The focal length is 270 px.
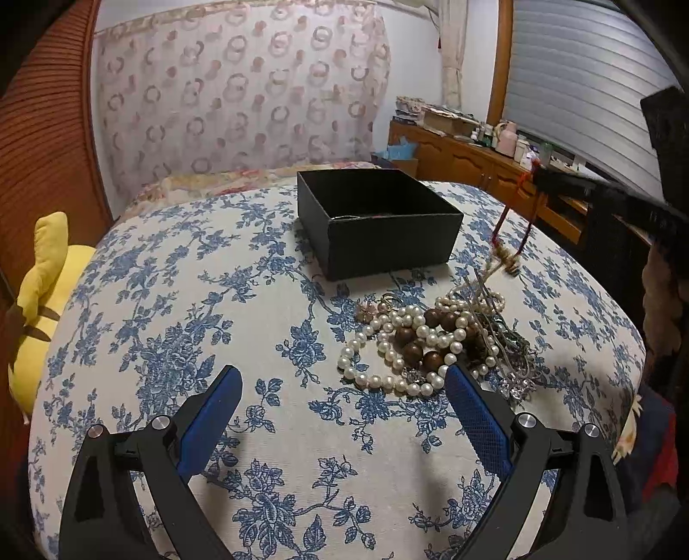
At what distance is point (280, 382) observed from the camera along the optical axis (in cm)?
14.9

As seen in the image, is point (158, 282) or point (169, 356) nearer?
point (169, 356)

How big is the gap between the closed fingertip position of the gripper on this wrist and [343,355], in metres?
0.033

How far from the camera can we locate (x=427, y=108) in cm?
151.7

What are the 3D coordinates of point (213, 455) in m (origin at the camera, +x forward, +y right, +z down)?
(0.109, -0.070, 0.087)

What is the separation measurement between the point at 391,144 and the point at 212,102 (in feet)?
5.046

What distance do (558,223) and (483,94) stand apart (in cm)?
128.1

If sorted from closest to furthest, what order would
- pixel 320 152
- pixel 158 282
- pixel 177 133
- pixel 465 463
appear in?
pixel 465 463 < pixel 158 282 < pixel 177 133 < pixel 320 152

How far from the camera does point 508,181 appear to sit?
116.7 cm

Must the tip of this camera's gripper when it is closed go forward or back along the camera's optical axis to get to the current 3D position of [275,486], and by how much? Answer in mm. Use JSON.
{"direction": "back", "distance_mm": 27}

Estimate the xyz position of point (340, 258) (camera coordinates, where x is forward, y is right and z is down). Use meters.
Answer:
(0.205, -0.003, -0.027)

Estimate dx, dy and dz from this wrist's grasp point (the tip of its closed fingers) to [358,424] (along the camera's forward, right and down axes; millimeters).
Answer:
(3, 8, 38)

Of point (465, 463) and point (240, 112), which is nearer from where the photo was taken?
point (465, 463)

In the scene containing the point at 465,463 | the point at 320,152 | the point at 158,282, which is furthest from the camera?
the point at 320,152

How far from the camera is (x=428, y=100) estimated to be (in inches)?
72.79

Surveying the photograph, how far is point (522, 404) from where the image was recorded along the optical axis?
14.1 centimetres

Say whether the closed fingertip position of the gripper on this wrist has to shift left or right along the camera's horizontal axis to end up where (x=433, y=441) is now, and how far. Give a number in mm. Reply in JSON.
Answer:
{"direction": "right", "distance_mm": 50}

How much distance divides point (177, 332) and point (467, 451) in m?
0.209

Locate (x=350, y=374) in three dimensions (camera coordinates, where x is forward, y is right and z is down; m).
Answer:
(0.153, 0.004, 0.048)

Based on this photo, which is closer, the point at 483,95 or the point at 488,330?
the point at 488,330

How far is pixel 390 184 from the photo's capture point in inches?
12.05

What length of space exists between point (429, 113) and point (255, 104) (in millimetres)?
1291

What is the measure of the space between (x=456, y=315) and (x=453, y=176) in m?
1.725

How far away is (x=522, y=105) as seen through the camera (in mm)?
1201

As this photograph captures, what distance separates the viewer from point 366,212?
1.041ft

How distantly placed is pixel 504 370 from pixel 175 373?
227 mm

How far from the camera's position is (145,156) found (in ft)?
4.527
